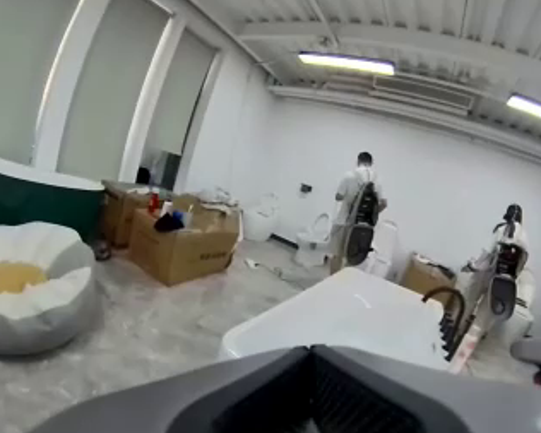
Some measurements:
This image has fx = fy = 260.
Give me the range from the camera to the spot at pixel (231, 231). Roughly is fine.

about 2.3 metres

please estimate depth for the spot at pixel (334, 115)
Roughly is fine.

about 3.9 metres

What's the depth to the spot at pixel (432, 96)? Roughly is fine.

about 2.6 metres

Depth estimate for the spot at pixel (298, 161), please. Roughly is fine.

about 4.2 metres

